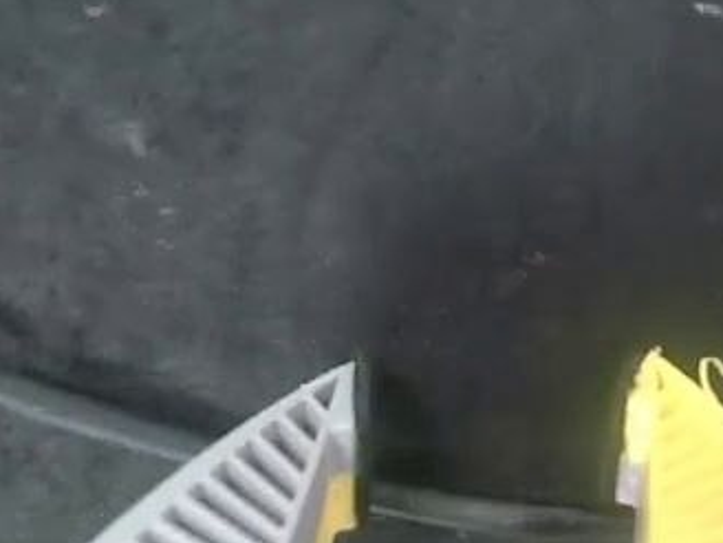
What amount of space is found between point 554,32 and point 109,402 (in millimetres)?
69

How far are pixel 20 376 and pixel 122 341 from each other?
1.3 cm

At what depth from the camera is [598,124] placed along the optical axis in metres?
0.113

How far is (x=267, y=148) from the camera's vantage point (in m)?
0.116

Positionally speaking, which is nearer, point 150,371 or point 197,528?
point 197,528

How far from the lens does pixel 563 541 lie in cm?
12.7

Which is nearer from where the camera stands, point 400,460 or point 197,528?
point 197,528

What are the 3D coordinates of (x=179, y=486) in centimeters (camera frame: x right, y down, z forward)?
(-1.8, 2.1, 10.1)

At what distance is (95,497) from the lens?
0.423ft

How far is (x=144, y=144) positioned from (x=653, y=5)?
0.196ft

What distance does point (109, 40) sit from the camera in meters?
0.114

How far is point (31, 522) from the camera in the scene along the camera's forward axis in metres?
0.130

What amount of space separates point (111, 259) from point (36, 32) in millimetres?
26

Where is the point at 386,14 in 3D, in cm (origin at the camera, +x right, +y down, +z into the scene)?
(0.3, -2.9, 11.1)

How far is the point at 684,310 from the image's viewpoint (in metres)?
0.118

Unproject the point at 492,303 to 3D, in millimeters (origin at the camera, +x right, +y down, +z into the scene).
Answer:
(16, 4, 120)

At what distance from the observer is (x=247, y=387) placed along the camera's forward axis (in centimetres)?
12.4

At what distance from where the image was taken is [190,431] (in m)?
0.126

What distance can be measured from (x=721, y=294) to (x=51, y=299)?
0.261ft
